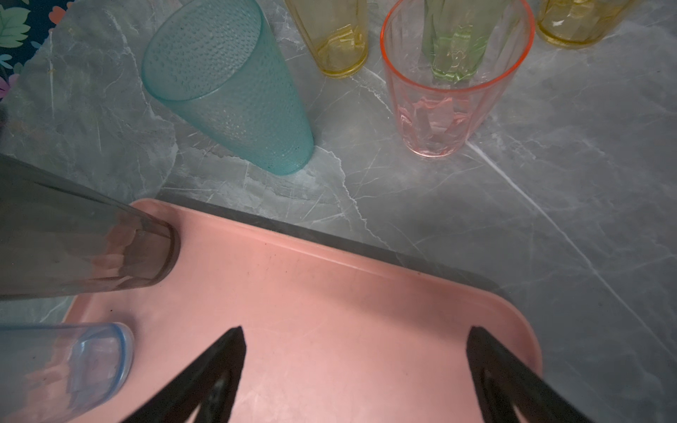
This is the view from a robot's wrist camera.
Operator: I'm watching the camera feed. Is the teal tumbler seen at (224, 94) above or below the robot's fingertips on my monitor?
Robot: Above
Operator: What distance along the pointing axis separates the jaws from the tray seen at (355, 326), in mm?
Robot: About 62 millimetres
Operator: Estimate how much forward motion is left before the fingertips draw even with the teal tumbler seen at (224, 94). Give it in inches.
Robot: About 3.1 inches
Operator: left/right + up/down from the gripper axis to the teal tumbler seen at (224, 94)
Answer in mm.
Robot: 68 millimetres left, then 80 millimetres up
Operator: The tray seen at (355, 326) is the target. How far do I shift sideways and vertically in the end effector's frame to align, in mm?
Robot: 4 millimetres right, then 72 millimetres down
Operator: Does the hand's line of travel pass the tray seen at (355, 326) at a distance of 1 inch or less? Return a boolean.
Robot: False
